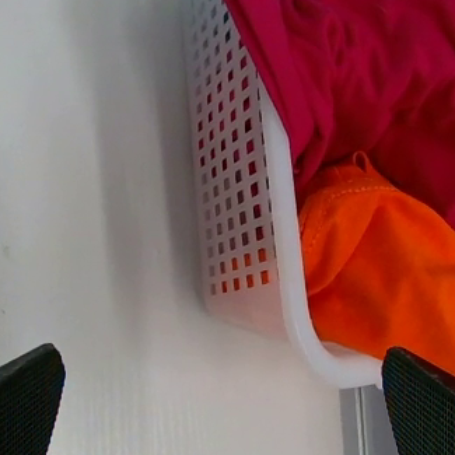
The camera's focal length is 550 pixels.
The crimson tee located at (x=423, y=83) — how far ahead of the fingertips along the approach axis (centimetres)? 15.4 centimeters.
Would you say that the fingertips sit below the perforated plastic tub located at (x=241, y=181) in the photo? Yes.
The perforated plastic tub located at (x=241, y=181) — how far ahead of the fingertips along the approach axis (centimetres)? 13.5 centimeters.
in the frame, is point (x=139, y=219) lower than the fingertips No.
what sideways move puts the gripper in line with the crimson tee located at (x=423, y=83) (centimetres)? Right by 9.2 centimeters.
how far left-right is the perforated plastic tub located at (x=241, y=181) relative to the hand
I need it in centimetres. Right by 0.8 centimeters.
